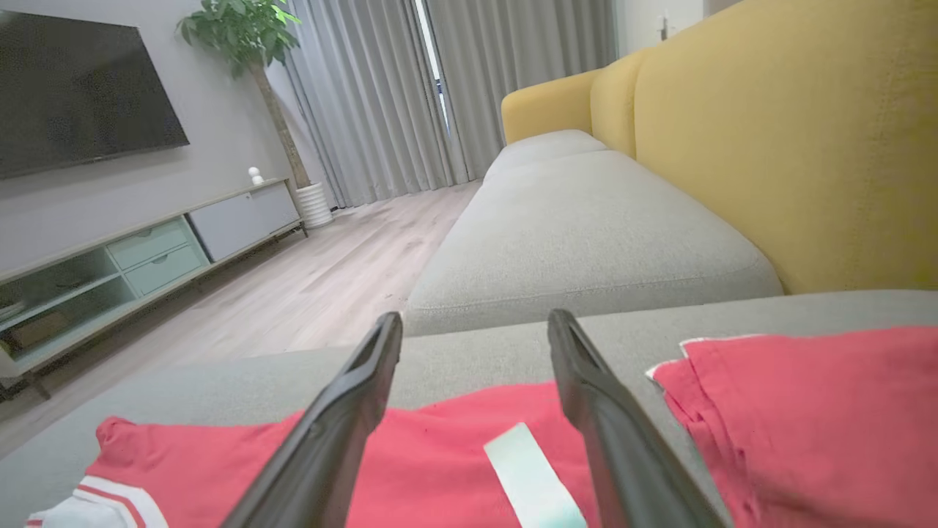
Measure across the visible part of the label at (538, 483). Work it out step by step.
True size ~ 2.6 cm
Edge pixels: (509, 502), (555, 473)
Size in pixels = sqrt((555 - 509)**2 + (502 - 473)**2) = 54 px
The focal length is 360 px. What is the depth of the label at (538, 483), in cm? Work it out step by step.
Distance = focal length * true size / size in pixels = 360 * 2.6 / 54 = 17.3 cm
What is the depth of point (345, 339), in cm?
125.5
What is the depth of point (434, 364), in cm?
35.2
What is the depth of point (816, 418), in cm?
17.1
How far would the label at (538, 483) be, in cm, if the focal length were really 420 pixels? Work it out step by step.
Distance = focal length * true size / size in pixels = 420 * 2.6 / 54 = 20.2 cm
